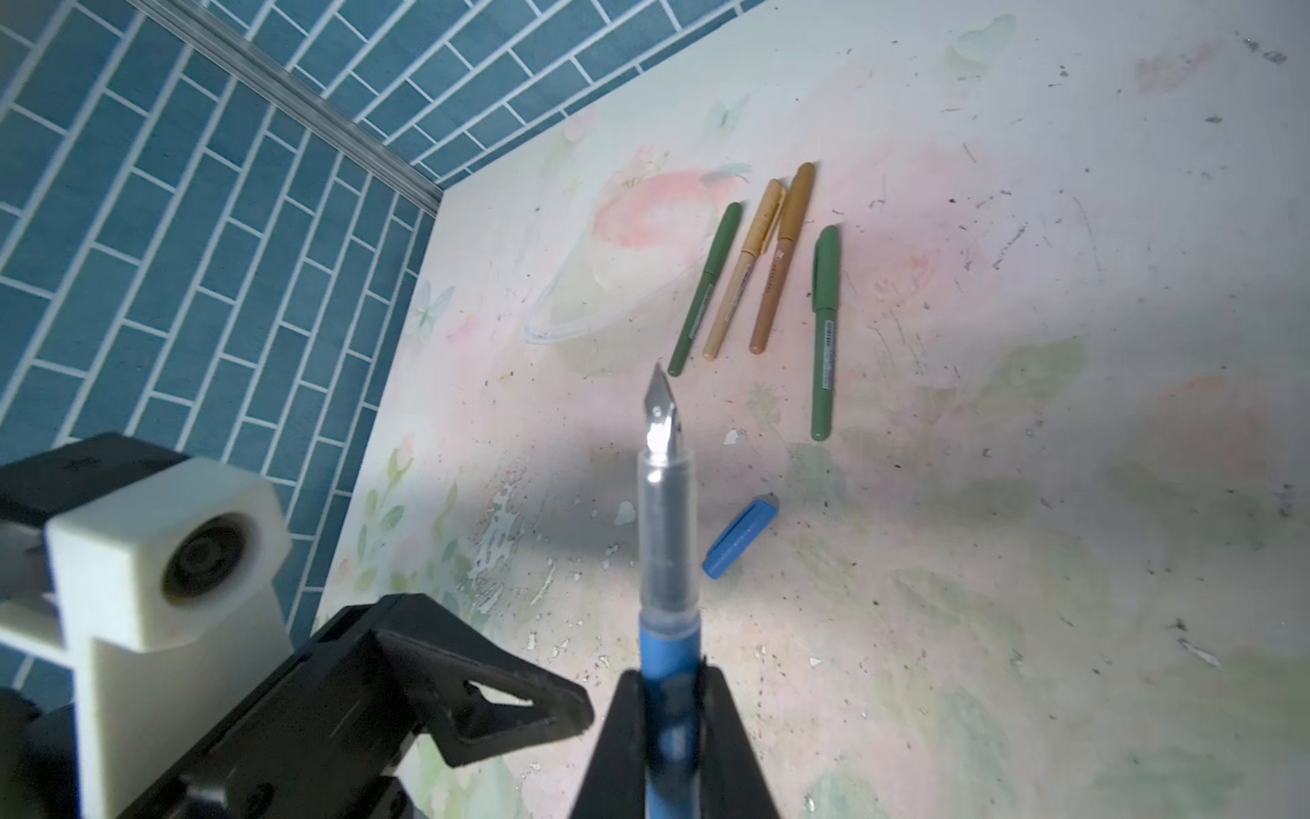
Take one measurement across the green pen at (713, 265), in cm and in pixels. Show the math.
Real size ≈ 14.1 cm
Edge pixels: (674, 375), (736, 203)
Size in the image = √((736 - 674)² + (375 - 203)²) = 183 px
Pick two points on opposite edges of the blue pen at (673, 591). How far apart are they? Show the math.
Real size ≈ 1.1 cm
Edge pixels: (641, 592), (697, 591)
Size in the image = √((697 - 641)² + (592 - 591)²) = 56 px
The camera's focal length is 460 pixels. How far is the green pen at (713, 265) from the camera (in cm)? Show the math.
Depth = focal length · real size / size in the image = 460 · 14.1 / 183 = 35.4 cm
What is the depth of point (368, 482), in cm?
61.2
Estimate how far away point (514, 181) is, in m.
0.620
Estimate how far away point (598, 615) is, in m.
0.342
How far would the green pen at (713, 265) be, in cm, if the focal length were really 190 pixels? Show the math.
Depth = focal length · real size / size in the image = 190 · 14.1 / 183 = 14.6 cm
